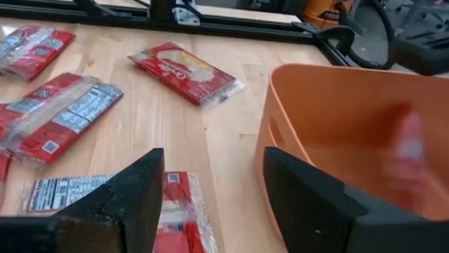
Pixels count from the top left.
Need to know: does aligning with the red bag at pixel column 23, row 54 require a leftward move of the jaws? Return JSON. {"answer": true}
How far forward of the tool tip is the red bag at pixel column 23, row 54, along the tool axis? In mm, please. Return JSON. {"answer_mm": 356}
